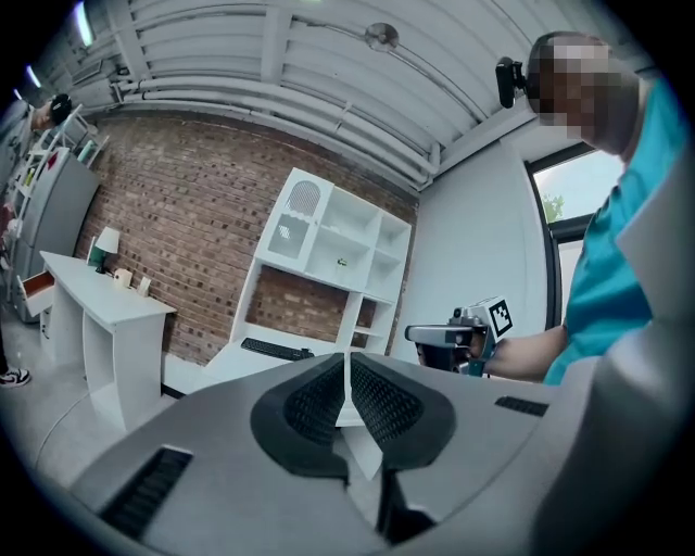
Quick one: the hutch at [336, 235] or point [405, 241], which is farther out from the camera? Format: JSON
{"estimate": "point [405, 241]"}
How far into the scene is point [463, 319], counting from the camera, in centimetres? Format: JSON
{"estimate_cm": 24.9}
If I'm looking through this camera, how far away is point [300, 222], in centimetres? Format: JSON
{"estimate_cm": 95.5}
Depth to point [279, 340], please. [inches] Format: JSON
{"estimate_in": 43.1}
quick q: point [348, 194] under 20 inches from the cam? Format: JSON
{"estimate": false}
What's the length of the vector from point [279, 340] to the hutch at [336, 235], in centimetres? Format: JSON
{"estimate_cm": 84.7}
